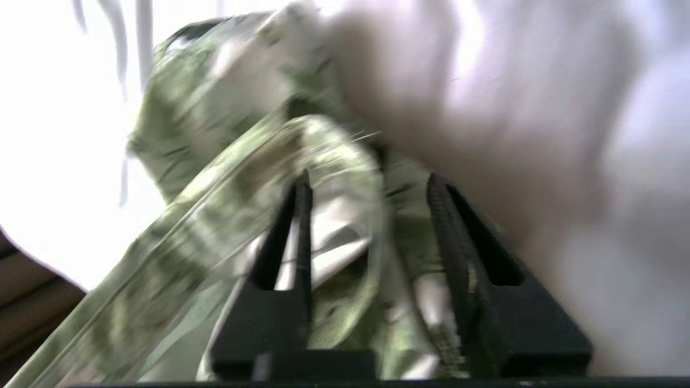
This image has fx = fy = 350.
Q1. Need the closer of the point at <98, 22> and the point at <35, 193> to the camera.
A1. The point at <98, 22>

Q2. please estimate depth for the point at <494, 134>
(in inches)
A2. 5.6 inches

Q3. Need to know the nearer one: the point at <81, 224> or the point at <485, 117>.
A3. The point at <485, 117>

